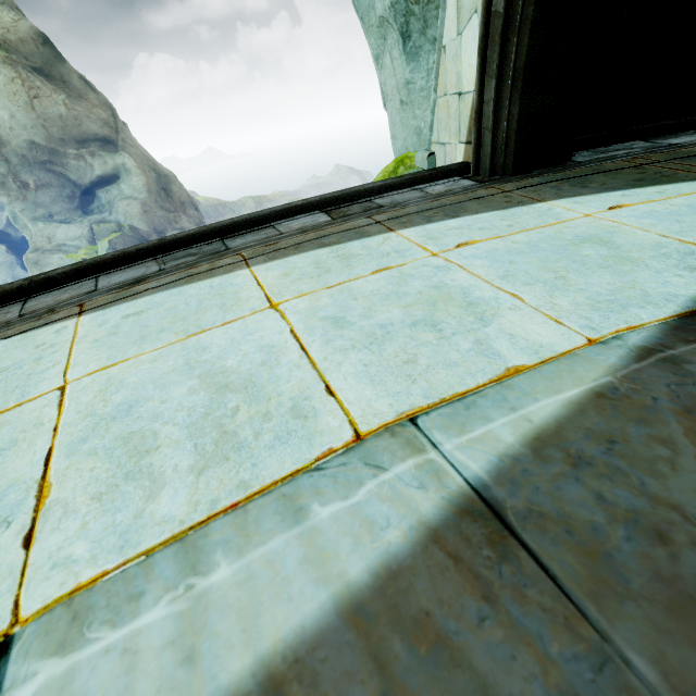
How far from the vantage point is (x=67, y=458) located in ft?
3.18

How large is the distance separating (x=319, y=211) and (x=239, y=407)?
2533 millimetres

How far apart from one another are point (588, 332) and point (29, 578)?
146 centimetres

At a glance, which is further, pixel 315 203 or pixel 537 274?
pixel 315 203

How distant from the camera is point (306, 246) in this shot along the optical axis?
7.48 feet

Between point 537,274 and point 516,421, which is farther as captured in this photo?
point 537,274

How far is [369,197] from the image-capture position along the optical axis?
3234 mm

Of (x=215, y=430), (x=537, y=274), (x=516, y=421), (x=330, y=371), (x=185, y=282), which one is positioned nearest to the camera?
(x=516, y=421)

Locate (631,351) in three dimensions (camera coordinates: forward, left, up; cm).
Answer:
(91, -74, -1)

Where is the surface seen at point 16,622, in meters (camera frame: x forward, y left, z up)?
(0.63, 0.60, -0.49)

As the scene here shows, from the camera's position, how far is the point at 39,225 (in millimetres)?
31453

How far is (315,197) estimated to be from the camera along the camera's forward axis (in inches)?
129

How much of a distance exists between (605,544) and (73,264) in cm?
351

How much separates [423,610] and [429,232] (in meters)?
1.91

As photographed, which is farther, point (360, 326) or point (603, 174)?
point (603, 174)

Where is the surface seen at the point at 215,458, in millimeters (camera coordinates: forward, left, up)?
(868, 330, -275)

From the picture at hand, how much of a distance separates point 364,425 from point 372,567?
328 millimetres

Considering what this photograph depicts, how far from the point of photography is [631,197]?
192cm

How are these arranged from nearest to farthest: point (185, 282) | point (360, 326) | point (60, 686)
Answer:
point (60, 686) → point (360, 326) → point (185, 282)

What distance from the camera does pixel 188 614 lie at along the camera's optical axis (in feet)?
1.92

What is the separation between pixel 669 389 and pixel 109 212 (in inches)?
1624

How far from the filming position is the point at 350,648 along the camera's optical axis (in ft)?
1.67

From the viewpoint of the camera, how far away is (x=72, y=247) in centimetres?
3083
